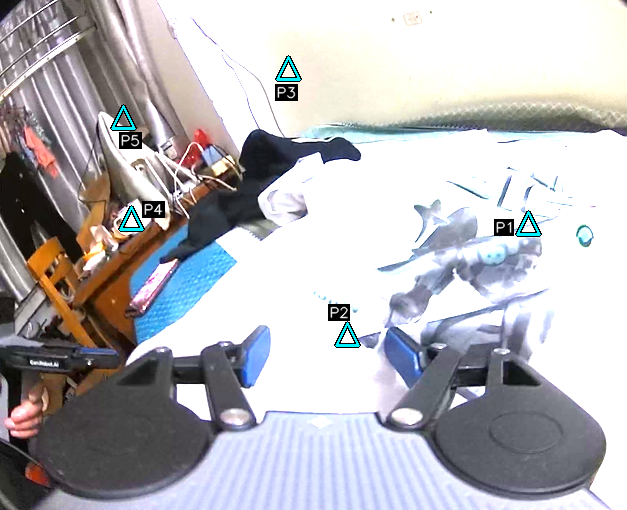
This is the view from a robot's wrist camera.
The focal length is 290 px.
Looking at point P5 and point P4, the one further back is point P5.
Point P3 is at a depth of 62.6 cm.
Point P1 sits 18.6 cm from the camera.
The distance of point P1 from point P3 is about 69.0 cm.
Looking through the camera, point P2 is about 19.0 cm away.
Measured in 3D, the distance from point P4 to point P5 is 141.7 cm.
